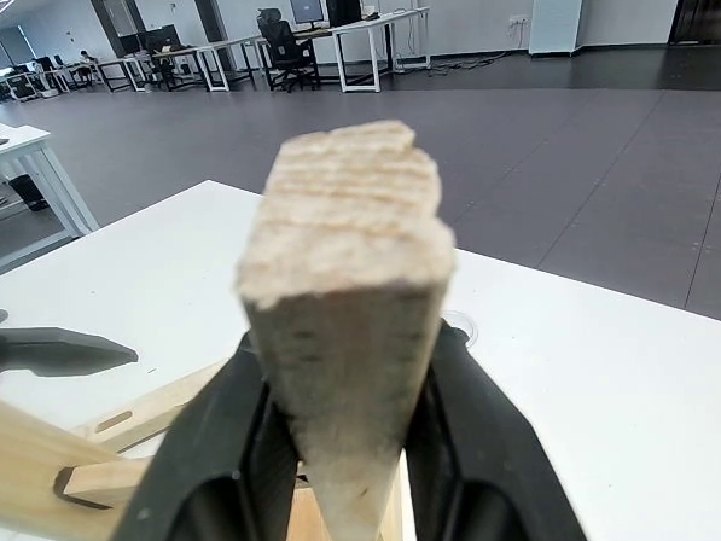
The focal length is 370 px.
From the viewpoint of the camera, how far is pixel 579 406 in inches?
10.86

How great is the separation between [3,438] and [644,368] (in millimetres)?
407

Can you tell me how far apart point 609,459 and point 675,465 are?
40 millimetres

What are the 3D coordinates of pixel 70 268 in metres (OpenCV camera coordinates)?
(-0.460, -0.002, 0.578)

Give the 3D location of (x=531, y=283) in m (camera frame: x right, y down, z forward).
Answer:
(0.183, 0.014, 0.393)

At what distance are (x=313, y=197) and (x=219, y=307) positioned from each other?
1.363 feet

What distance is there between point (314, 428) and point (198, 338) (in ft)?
1.239

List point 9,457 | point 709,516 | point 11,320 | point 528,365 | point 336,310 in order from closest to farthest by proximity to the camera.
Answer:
point 336,310
point 9,457
point 709,516
point 528,365
point 11,320

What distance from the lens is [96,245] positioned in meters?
0.632

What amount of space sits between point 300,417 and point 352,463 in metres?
0.021

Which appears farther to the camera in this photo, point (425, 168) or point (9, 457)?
point (9, 457)

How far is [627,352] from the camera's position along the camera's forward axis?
0.308 m

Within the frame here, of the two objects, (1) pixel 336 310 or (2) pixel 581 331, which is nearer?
(1) pixel 336 310

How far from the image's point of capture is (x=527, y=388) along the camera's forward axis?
293 mm

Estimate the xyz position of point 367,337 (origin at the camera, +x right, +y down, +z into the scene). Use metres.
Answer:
(0.001, 0.010, 0.054)

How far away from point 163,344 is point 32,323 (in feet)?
0.744

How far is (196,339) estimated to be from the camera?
39.8 cm

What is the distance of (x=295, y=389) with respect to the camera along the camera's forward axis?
6.0cm

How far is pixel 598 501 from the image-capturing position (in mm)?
224

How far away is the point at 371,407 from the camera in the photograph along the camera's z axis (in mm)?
63

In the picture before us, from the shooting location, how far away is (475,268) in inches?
16.85

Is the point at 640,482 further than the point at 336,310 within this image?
Yes

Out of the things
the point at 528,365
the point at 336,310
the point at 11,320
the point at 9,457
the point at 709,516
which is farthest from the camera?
the point at 11,320
